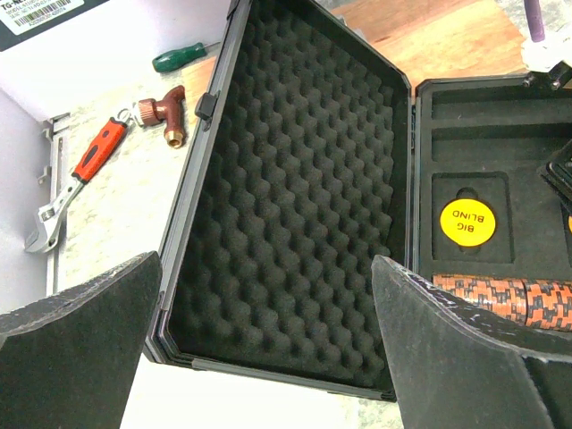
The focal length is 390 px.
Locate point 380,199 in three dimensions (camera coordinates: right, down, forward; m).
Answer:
(0.089, -0.014, 0.367)

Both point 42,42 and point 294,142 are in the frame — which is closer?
point 294,142

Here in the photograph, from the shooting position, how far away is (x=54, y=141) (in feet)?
2.13

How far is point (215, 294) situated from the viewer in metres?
0.23

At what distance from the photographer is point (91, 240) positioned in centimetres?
52.0

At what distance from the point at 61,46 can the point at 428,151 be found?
0.55 metres

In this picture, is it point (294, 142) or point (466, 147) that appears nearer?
point (294, 142)

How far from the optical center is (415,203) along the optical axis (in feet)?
1.20

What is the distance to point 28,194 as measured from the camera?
0.58 metres

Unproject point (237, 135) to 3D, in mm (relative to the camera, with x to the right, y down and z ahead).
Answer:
(-36, -58, 282)

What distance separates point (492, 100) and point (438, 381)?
416 millimetres

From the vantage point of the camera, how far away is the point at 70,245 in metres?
0.53

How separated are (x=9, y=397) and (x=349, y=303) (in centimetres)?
26.9

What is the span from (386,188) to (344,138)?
6.3 centimetres

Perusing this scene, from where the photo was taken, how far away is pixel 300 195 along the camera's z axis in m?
0.30

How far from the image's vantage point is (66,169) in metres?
0.61

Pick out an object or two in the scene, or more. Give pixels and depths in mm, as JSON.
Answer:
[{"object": "yellow disc", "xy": [468, 222], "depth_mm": 366}, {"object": "red-handled wrench", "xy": [76, 174], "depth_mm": 560}]

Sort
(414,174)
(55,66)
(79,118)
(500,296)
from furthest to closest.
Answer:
1. (79,118)
2. (55,66)
3. (414,174)
4. (500,296)
